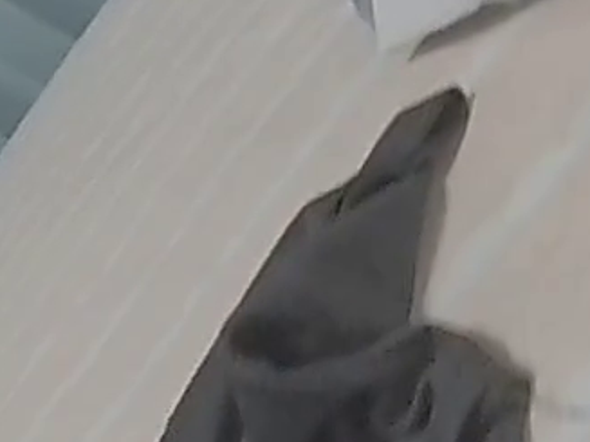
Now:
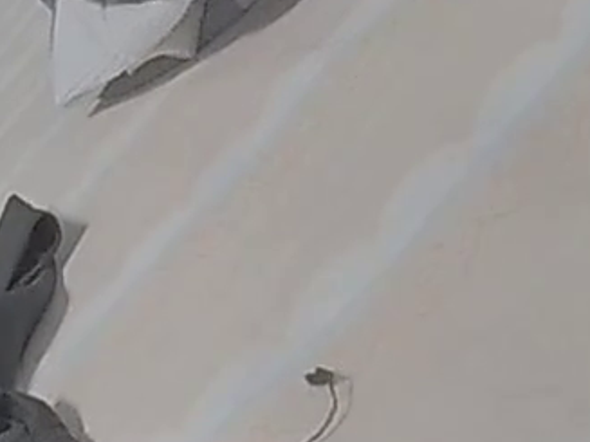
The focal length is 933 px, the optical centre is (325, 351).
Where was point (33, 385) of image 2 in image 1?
[437, 314]
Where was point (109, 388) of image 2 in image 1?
[531, 313]
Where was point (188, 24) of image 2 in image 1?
out of view
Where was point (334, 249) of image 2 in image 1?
out of view
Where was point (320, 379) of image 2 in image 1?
out of view
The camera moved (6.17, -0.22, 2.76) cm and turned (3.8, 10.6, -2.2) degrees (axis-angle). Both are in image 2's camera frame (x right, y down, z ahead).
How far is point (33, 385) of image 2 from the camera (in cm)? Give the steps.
Match in image 1: (437, 314)
Lens distortion: too large to triangulate
Depth ~ 25.8 cm
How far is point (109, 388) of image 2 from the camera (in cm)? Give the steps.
Match in image 1: (531, 313)
Lens distortion: small
Without the rotation = (531, 313) rotated by (-3.8, -10.6, 2.2) degrees = (355, 380)
Parallax in x = 355 - 109 = 246 px
Pixels from centre = 355 - 325 = 30 px
Depth = (focal length * move right - pixels from centre * move ahead) / parallax = (933 * 6.17 - 30 * 2.76) / 246 = (5756.61 - 82.8) / 246 = 5673.81 / 246 = 23.1 cm
